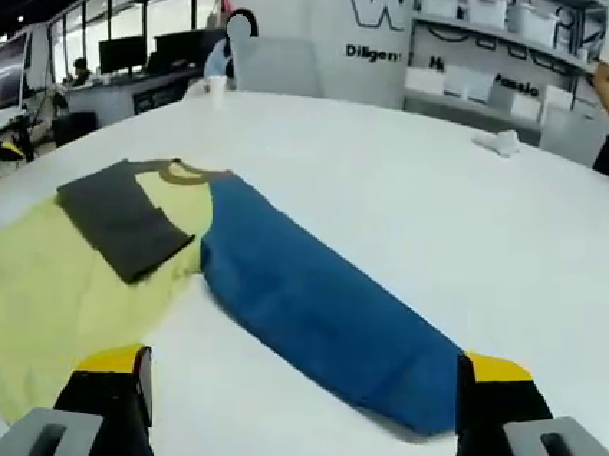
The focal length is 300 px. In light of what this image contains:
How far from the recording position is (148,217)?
0.339 m

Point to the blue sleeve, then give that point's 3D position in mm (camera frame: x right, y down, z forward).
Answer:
[318, 310], at (12, 69, 249)

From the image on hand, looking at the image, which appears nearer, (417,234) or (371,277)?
(371,277)

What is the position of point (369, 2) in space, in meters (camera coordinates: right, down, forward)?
(0.565, -1.899, 1.999)

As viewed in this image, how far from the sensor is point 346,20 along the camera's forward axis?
7.062 feet

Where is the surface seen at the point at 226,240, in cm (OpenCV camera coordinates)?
(-8.4, 1.4, 31.8)

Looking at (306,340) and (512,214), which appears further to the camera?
(512,214)

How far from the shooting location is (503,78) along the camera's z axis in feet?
6.205

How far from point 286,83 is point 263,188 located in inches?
41.55

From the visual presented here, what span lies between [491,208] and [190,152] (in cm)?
54.4

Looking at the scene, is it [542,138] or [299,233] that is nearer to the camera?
[299,233]

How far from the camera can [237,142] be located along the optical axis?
1.956 feet

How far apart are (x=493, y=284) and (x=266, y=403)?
0.254 m

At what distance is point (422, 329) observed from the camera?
234mm

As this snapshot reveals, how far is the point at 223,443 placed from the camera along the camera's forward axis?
151 millimetres

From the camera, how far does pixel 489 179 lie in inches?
20.05

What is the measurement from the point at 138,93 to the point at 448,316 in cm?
241.5

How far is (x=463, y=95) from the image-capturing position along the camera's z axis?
1.839 metres
